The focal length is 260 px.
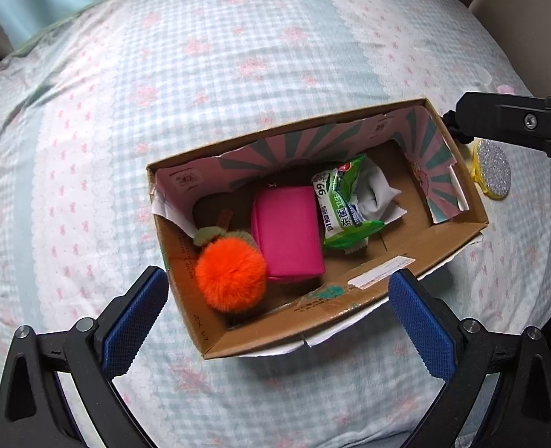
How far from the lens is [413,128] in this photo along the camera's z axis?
28.7 centimetres

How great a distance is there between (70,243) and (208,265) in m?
0.231

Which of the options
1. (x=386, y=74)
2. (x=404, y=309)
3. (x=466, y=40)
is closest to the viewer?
(x=404, y=309)

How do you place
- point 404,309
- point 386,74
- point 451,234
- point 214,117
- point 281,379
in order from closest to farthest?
point 404,309, point 451,234, point 281,379, point 214,117, point 386,74

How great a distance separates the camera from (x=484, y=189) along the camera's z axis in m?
0.331

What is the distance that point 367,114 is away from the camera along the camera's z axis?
0.243m

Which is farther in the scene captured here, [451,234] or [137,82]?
[137,82]

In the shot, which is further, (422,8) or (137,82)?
(422,8)

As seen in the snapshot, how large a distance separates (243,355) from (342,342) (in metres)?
0.146

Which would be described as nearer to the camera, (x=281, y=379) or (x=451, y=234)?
(x=451, y=234)

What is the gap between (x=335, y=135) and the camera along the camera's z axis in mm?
259

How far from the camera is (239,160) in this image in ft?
0.808

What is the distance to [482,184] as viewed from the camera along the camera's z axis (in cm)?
33.1

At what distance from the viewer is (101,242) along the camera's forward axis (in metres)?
0.290

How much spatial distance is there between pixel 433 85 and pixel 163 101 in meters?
0.464

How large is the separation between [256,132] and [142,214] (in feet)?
0.601

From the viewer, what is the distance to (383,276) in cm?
22.9

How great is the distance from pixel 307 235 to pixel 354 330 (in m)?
0.134

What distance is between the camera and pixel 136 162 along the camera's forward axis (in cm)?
31.0

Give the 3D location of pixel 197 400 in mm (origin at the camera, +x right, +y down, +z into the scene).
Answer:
(-96, 221, 261)

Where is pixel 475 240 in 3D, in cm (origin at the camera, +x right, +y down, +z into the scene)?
(21.6, 2.4, 22.4)

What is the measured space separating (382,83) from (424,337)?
1.339ft

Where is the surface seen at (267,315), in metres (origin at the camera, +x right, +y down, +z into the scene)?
(-0.008, 0.095, 0.262)
